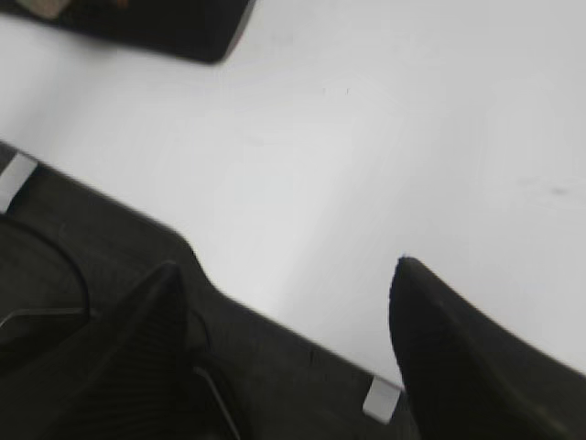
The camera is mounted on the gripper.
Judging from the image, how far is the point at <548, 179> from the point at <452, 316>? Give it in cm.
29 centimeters
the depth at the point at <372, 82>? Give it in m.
0.35 meters
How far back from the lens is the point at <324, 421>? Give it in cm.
101 centimeters
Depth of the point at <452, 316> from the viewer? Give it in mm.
89 millimeters
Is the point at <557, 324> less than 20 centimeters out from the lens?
No
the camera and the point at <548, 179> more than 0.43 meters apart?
No
